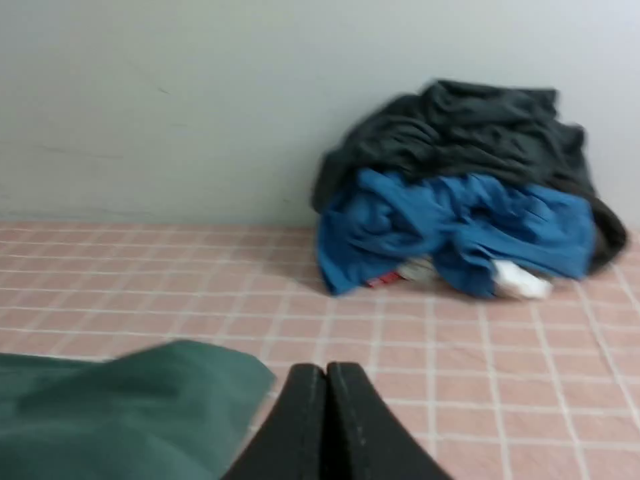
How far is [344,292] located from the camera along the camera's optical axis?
623mm

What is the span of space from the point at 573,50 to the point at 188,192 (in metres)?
0.490

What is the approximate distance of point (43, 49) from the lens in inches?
29.47

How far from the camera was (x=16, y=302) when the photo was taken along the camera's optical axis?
637 millimetres

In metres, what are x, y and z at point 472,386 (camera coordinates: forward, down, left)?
(0.480, 0.116, -0.120)

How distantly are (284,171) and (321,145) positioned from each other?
0.060 meters

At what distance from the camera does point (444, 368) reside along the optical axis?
0.502 m

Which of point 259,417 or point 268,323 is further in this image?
point 268,323

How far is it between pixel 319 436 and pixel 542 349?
1.574 feet

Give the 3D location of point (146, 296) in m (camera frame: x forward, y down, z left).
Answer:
(0.636, 0.060, 0.184)

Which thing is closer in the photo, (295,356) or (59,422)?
(59,422)

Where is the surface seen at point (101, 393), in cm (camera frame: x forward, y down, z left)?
(41.2, 10.5, 15.0)

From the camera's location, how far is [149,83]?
0.750 meters

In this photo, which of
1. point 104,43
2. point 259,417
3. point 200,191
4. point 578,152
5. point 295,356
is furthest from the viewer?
point 200,191

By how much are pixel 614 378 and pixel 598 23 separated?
1.214 feet

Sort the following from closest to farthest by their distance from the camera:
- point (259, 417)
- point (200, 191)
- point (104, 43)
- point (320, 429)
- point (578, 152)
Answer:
point (320, 429) < point (259, 417) < point (578, 152) < point (104, 43) < point (200, 191)

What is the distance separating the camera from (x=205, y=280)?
0.666 metres

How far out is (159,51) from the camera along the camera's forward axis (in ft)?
2.390

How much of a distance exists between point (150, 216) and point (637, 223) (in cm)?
62.2

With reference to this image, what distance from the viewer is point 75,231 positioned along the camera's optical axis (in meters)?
0.811

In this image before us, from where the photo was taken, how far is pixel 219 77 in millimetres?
732

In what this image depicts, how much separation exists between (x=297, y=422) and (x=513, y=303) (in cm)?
54.2

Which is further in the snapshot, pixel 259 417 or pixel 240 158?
pixel 240 158
